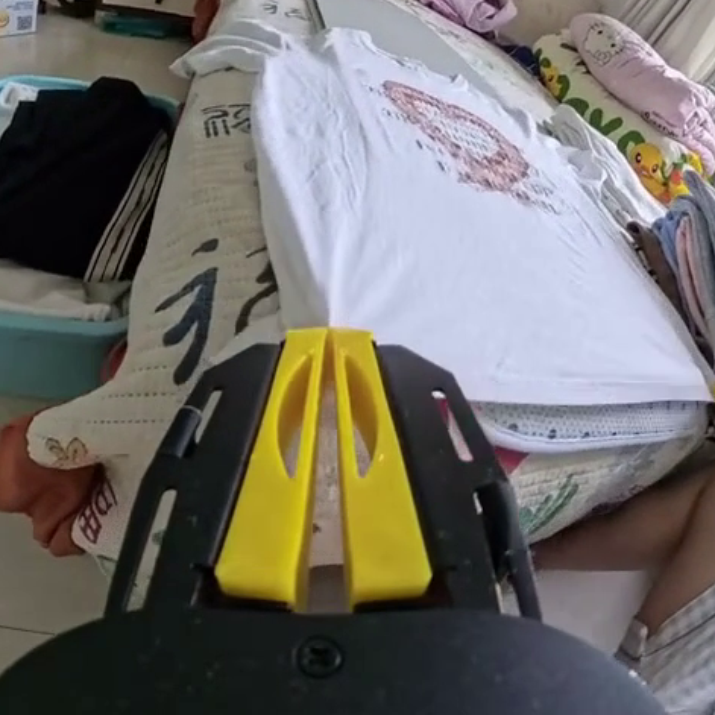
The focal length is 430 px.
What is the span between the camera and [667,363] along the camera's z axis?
38.3 centimetres

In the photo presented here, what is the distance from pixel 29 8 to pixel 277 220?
1.62 m

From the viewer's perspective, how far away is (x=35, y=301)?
378 millimetres

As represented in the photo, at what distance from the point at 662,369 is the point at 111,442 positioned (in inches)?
18.36

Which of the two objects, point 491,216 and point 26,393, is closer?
point 491,216

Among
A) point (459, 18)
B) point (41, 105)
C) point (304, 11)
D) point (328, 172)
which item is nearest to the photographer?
point (328, 172)

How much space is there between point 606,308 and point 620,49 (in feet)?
4.95

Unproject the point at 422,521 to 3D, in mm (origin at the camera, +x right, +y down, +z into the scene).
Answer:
(12, 29, 73)

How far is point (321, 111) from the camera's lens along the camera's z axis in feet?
1.18

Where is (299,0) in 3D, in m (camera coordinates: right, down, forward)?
(-0.114, -0.764, 0.709)

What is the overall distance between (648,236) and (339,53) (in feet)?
1.92

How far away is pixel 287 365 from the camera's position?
0.11 meters

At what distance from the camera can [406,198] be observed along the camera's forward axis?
31.6 cm

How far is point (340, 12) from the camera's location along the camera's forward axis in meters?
0.70

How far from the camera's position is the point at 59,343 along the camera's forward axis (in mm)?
362

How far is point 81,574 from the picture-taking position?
43.5 centimetres

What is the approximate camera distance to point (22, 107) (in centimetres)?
43.9

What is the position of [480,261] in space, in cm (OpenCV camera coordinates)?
(9.4, -7.1, 30.9)

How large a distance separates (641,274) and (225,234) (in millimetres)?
551

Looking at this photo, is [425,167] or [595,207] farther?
[595,207]

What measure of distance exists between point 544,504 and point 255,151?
0.36 metres

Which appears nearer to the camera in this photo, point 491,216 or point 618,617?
point 491,216

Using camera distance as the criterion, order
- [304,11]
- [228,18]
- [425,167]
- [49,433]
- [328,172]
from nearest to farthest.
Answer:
[49,433] → [328,172] → [425,167] → [228,18] → [304,11]
